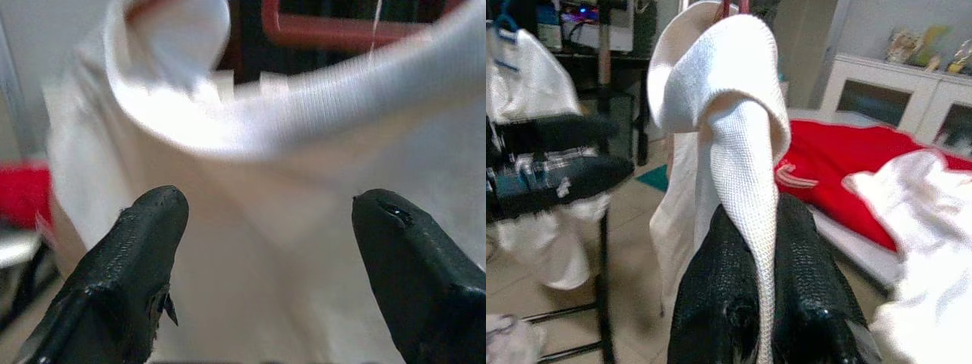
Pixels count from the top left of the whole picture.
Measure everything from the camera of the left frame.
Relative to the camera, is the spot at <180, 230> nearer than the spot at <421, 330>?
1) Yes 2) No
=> 2
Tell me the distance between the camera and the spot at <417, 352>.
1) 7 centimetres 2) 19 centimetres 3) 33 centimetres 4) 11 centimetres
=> 1
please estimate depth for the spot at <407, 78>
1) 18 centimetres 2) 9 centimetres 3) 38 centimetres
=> 2
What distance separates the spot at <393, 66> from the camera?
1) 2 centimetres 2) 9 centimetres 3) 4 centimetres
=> 2
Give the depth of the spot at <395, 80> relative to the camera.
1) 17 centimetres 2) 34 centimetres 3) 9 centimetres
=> 3
